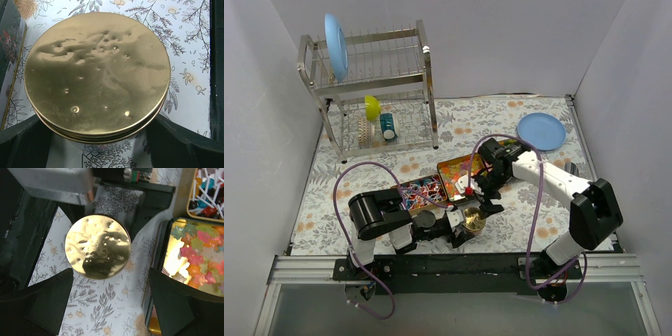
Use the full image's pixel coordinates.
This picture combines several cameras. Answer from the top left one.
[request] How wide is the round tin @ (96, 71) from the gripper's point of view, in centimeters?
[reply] 7.9 centimeters.
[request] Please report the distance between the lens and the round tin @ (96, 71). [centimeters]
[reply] 9.4 centimeters.
